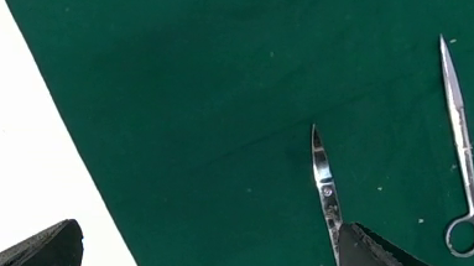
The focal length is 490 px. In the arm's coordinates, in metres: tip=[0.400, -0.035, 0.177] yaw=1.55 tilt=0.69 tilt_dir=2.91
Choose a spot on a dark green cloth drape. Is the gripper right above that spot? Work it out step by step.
Dark green cloth drape: at (203, 16)
Going straight down, the gripper lands at: (181, 150)
Gap right in the picture: about 0.014 m
Gap up in the picture: about 0.079 m
Picture right, in the arm's axes = (cos(yaw), sin(yaw)) = (cos(1.55), sin(1.55)) = (0.021, 1.000)
Picture up, in the arm's axes = (-sin(yaw), cos(yaw)) = (-1.000, 0.021)
Move = gap right * picture right + gap up * picture up = 0.014 * (0.021, 1.000) + 0.079 * (-1.000, 0.021) = (-0.079, 0.016) m
Goal = tip + move = (0.400, -0.035) + (-0.079, 0.016) = (0.321, -0.019) m
Distance to move = sqrt((-0.079)^2 + 0.016^2) = 0.081 m
Lined up (within 0.02 m)? 0.081 >= 0.02, so no
